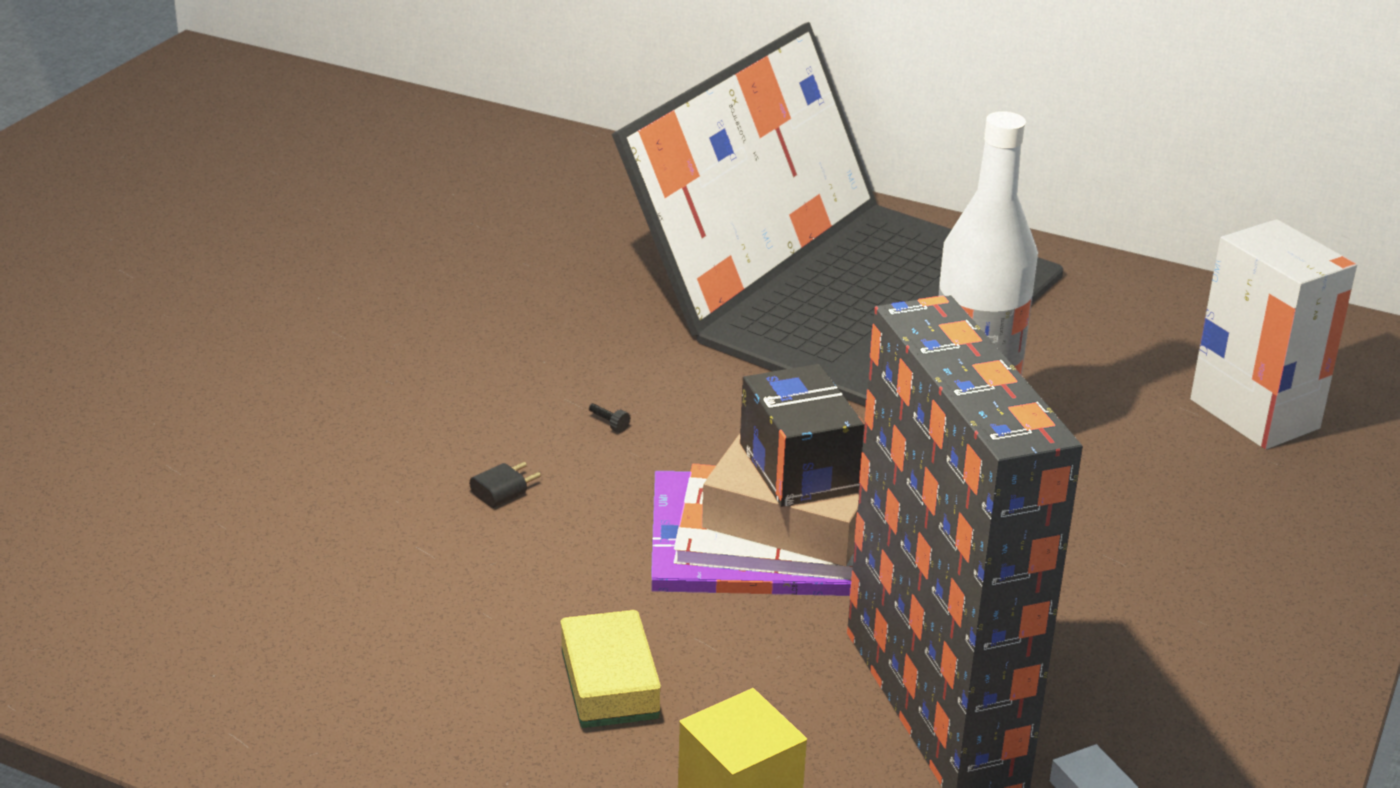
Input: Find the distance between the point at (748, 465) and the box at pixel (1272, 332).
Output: approximately 0.47 m
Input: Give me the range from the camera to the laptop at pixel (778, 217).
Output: approximately 1.99 m
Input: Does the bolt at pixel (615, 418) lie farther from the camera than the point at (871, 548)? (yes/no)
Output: yes
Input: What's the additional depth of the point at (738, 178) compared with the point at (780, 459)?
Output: approximately 0.41 m
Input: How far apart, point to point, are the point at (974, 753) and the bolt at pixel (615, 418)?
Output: approximately 0.51 m
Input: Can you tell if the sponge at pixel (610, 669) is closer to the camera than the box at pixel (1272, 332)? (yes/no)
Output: yes
